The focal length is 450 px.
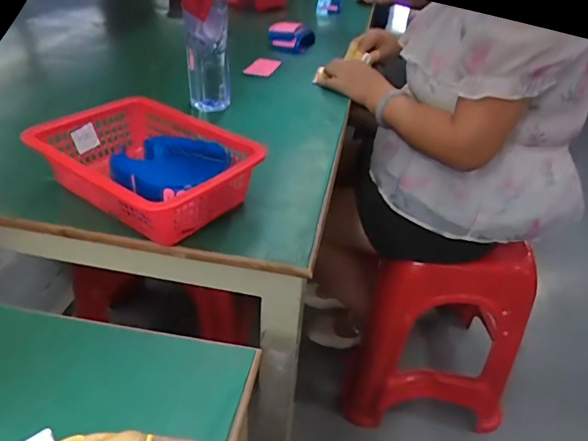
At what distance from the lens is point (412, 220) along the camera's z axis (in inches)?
30.48

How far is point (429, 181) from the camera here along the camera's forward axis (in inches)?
28.53

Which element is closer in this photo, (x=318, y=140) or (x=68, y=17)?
(x=318, y=140)

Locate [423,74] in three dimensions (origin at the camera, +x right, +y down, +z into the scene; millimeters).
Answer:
(204, -230, 717)

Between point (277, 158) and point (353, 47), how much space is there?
35.2 cm

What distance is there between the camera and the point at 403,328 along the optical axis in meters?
0.93

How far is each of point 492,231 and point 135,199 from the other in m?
0.58

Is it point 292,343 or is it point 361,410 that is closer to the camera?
point 292,343

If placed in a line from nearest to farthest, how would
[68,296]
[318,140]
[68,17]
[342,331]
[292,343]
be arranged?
1. [292,343]
2. [318,140]
3. [68,296]
4. [342,331]
5. [68,17]

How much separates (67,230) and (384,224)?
0.54 metres

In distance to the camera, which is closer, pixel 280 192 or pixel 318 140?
pixel 280 192

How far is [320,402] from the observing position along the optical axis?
1.05 meters

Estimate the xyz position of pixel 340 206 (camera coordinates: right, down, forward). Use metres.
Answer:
(0.084, -0.026, 0.826)

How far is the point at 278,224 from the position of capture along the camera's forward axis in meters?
0.49

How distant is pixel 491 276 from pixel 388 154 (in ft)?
1.01

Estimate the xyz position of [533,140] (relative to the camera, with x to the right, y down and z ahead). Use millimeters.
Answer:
(355, -119, 675)

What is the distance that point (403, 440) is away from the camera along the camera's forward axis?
1.05 meters

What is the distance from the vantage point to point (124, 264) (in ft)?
1.51

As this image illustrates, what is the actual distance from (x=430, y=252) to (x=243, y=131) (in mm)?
404

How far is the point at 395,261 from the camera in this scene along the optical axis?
0.85 meters

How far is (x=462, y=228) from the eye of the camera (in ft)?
2.45

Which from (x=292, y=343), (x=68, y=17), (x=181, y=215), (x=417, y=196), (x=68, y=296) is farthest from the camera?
(x=68, y=17)

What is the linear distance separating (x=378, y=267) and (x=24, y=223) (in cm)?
62.2
